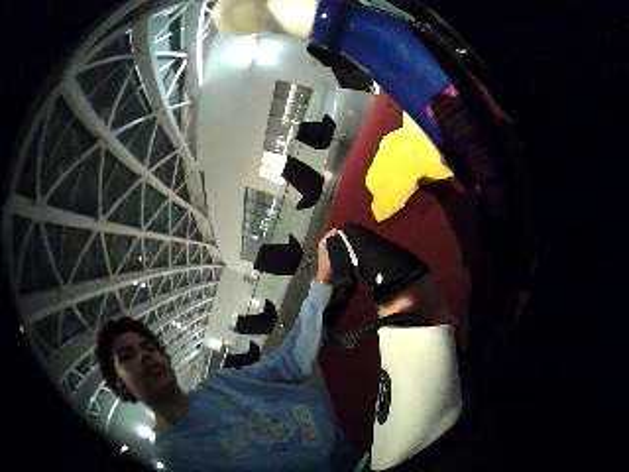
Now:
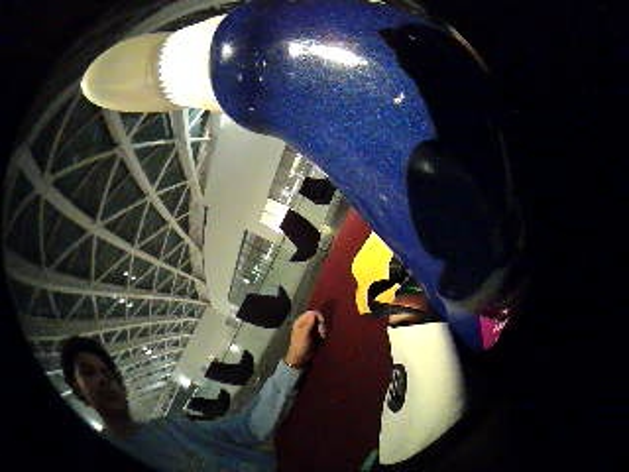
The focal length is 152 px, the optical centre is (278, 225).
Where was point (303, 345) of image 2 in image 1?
[329, 262]
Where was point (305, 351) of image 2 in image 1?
[332, 267]
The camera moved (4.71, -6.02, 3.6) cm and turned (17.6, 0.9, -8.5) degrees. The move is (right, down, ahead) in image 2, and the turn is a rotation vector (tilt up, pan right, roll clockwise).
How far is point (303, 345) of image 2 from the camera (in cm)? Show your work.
Match in image 1: (329, 262)
Lens distortion: too large to triangulate
Depth by eye ≈ 30.3 cm
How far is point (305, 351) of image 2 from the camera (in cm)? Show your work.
Match in image 1: (332, 267)
Lens distortion: too large to triangulate
Depth by eye ≈ 29.5 cm
